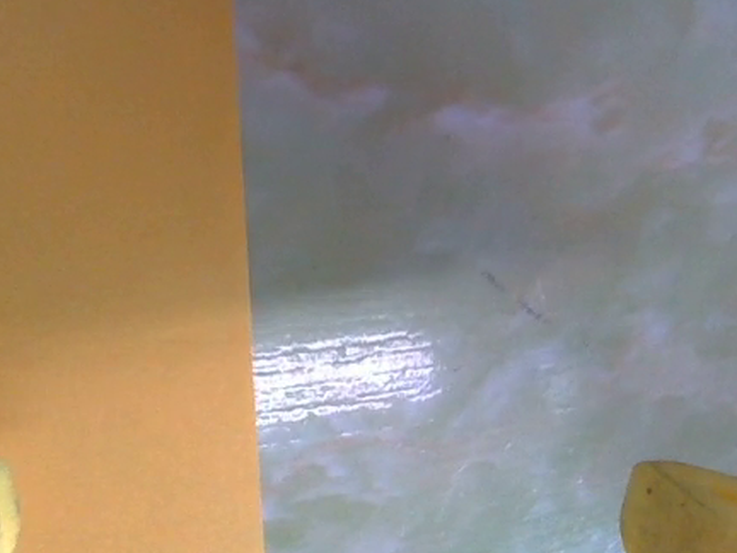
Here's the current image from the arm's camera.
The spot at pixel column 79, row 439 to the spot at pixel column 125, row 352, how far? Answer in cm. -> 1.7 centimetres.
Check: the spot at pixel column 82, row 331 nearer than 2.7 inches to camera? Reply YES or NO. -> NO.
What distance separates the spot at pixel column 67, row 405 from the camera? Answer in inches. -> 4.2 inches.
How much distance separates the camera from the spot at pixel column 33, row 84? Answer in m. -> 0.090 metres.
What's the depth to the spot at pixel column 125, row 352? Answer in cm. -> 10.8 centimetres.
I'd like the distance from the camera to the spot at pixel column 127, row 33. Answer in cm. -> 9.3 centimetres.
